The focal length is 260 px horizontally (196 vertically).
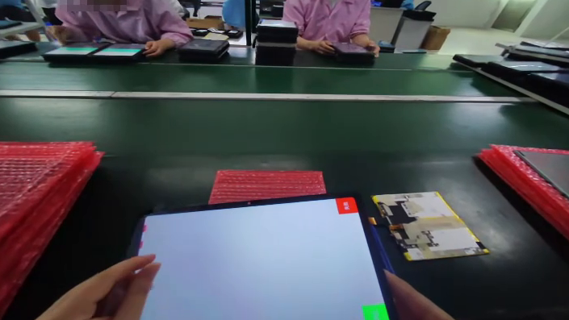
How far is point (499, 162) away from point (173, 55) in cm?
111.8

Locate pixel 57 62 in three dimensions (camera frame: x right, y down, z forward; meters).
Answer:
(-0.858, -0.482, 0.898)

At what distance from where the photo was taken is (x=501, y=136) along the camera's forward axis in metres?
1.032

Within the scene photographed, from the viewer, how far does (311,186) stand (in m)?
0.479

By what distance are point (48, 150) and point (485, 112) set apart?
4.453ft

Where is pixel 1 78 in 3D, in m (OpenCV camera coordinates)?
(-1.044, -0.395, 0.894)

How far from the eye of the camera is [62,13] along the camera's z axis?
1003 mm

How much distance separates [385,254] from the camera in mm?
388

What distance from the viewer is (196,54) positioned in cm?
91.8

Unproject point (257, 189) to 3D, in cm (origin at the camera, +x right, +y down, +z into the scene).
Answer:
(-4.7, 6.4, 46.3)

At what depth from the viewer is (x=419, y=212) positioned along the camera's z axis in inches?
17.78

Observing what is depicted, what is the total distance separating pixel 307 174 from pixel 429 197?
0.726ft

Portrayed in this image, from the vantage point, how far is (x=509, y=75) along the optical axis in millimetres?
932

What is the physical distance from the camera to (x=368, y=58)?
3.470 feet

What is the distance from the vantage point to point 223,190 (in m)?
0.458
